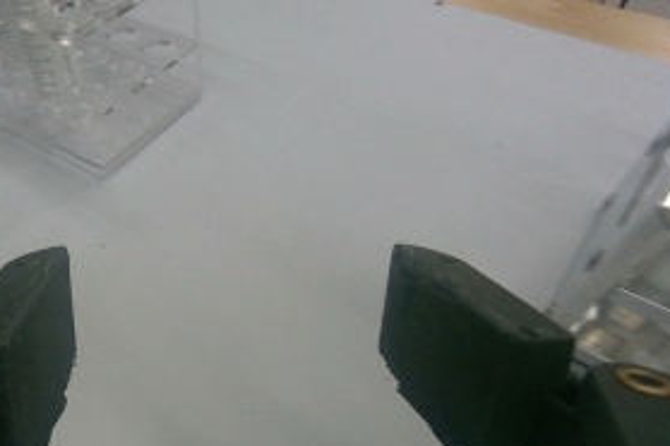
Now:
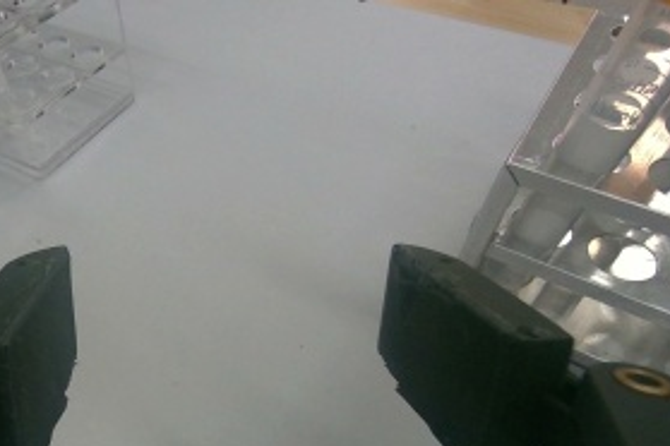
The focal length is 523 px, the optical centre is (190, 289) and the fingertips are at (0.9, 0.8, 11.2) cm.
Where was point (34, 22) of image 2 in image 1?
[113, 15]
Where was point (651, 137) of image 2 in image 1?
out of view
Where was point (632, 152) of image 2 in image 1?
out of view
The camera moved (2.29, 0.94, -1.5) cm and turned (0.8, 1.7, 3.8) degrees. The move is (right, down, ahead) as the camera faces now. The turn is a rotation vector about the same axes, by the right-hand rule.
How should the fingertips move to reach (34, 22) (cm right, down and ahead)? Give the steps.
In image 1: (113, 15)
Lens distortion: small
Corrected for the turn = (113, 15) rotated by (-0.8, -1.7, -3.8) degrees = (80, 29)
Shift in x = 80 - 34 = 46 px
Pixels from centre = 80 - 190 = -110 px
Depth = (focal length × move right - pixels from centre × move ahead) / shift = (523 × 2.29 - (-110) × (-1.5)) / 46 = (1197.67 - 165) / 46 = 1032.67 / 46 = 22.4 cm
Right of the camera ≈ -6.7 cm
Down from the camera ≈ -11.6 cm
From the fingertips = (right, down, depth) - fingertips = (-6.7, -11.6, 22.4) - (0.9, 0.8, 11.2) = (-7.6, -12.4, 11.2) cm
Between the fingers? no
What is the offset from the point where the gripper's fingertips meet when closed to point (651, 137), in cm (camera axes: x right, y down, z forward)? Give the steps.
In image 1: out of view, so can't triangulate
Depth ≈ 14.6 cm
Right of the camera = (x - centre x) × depth / focal length = (651 - 190) × 14.6 / 523 = 12.9 cm
Down from the camera = (y - centre y) × depth / focal length = (137 - 289) × 14.6 / 523 = -4.2 cm
From the fingertips = (right, down, depth) - fingertips = (12.9, -4.2, 14.6) - (0.9, 0.8, 11.2) = (12.0, -5.0, 3.4) cm
Between the fingers? no
